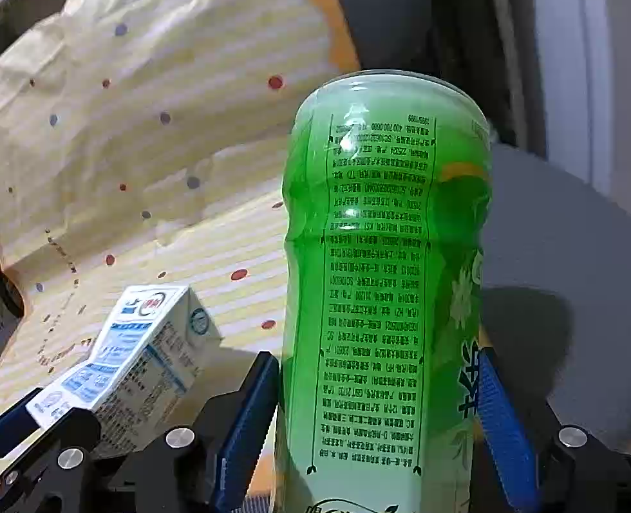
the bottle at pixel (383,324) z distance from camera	92 millimeters
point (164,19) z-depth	347 millimeters
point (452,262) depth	95 millimeters
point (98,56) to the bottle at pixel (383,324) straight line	442 millimeters
